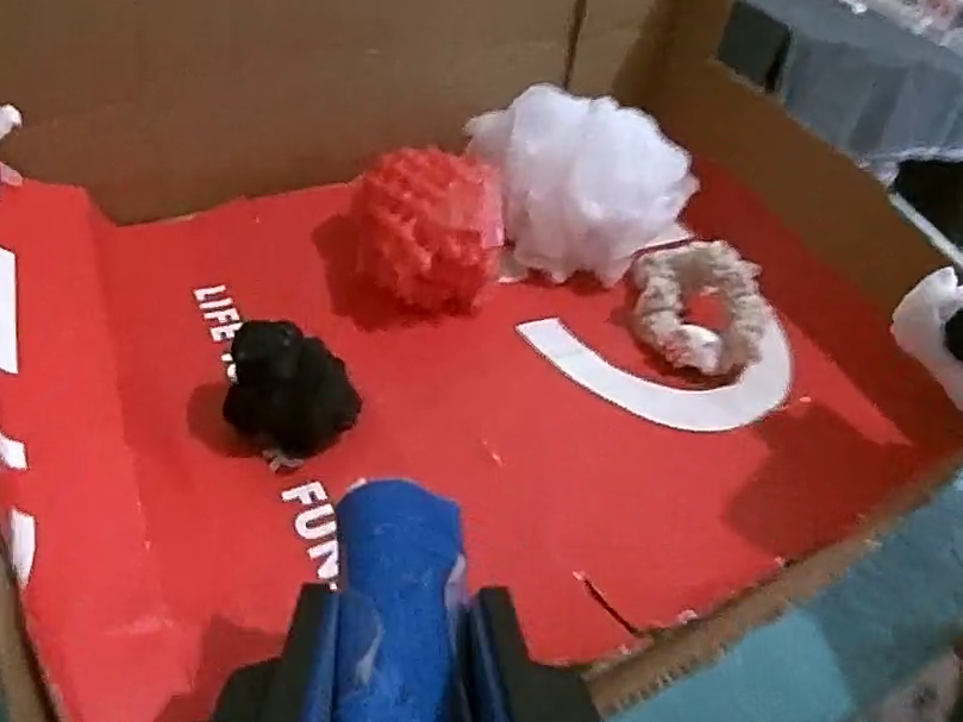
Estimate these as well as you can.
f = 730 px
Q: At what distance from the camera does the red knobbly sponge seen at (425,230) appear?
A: approximately 24.7 centimeters
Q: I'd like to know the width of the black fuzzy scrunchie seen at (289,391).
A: approximately 4.4 centimeters
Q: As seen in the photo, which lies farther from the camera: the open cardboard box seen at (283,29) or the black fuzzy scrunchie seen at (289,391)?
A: the open cardboard box
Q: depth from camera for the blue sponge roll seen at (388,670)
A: approximately 10.8 centimeters
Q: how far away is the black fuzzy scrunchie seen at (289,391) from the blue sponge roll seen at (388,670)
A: approximately 11.9 centimeters
